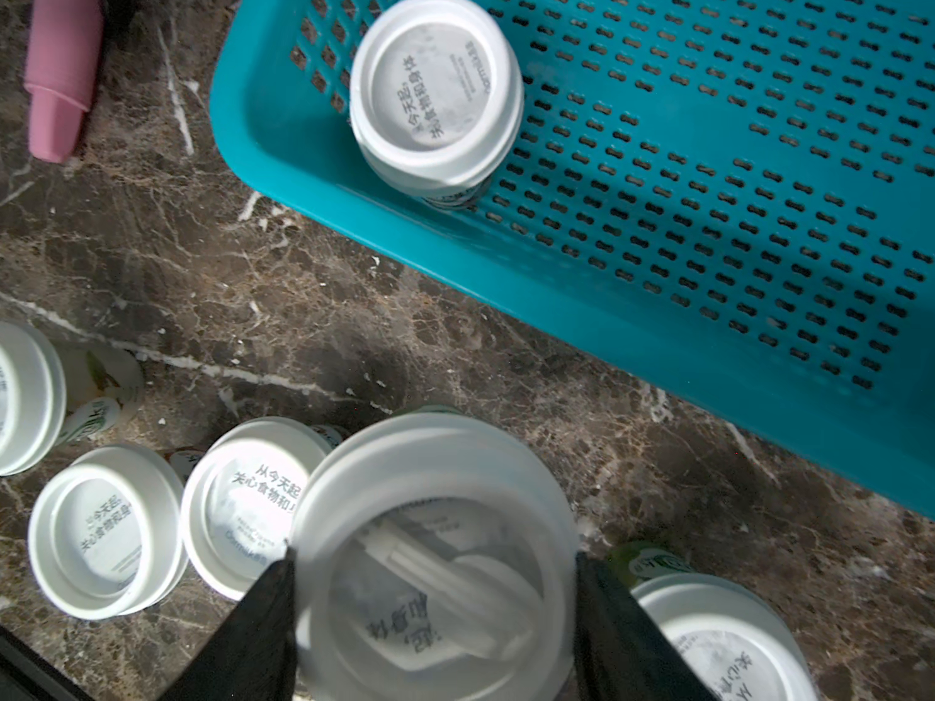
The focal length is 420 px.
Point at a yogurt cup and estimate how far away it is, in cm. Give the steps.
Position in the image: (434, 80)
Endpoints: (355, 56), (515, 136)
Apparent size = √((515 - 355)² + (136 - 56)²) = 179 px
Real size ≈ 7.0 cm
Depth = focal length · real size / apparent size = 420 · 7.0 / 179 = 16.4 cm
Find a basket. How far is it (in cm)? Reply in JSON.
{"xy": [758, 214], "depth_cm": 22.0}
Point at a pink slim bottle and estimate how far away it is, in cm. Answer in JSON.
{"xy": [65, 28], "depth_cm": 25.8}
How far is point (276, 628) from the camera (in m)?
0.079
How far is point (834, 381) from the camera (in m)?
0.209
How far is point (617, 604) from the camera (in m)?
0.076
